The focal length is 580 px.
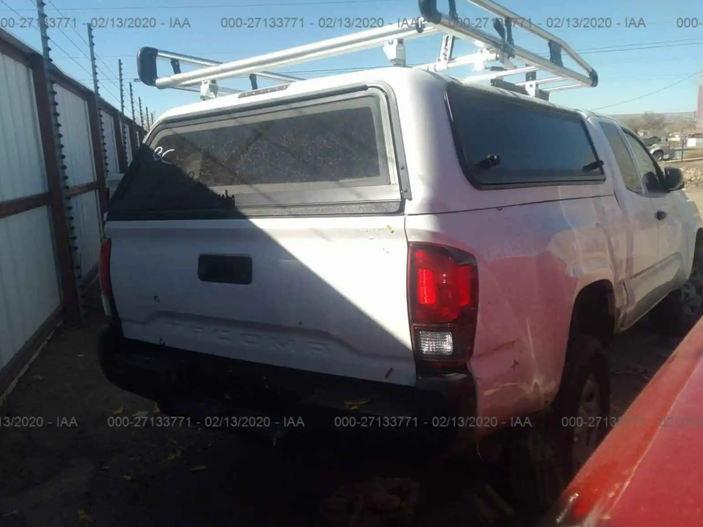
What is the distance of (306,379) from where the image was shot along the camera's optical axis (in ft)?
8.27

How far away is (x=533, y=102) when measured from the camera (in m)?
3.23

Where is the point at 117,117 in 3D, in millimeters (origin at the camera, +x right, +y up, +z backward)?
(-4647, 2900, -11205)

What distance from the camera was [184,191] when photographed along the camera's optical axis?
2.98m

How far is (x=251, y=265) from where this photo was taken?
8.37 feet

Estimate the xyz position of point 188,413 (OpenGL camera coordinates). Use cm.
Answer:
(-79, -73, -277)

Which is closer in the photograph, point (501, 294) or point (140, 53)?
point (501, 294)

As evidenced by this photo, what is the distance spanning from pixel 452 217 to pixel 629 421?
3.10 feet

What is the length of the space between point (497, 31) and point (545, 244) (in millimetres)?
1681

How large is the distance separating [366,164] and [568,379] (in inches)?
56.7

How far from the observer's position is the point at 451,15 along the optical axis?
314 centimetres

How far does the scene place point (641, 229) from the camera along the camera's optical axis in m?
3.94

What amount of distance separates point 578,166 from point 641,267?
95 centimetres

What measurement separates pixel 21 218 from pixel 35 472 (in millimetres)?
2551

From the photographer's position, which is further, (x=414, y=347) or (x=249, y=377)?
(x=249, y=377)

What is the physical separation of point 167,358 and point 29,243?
3.09 metres

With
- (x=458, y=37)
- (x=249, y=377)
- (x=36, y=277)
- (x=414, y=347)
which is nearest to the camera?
(x=414, y=347)

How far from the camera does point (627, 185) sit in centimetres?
392

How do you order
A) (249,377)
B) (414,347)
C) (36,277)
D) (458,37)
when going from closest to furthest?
(414,347)
(249,377)
(458,37)
(36,277)

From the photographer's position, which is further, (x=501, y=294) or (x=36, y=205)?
(x=36, y=205)

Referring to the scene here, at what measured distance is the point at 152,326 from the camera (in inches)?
118

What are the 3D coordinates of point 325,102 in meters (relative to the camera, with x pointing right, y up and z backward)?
(-0.12, 0.73, -2.59)

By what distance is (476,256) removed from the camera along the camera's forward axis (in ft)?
7.18
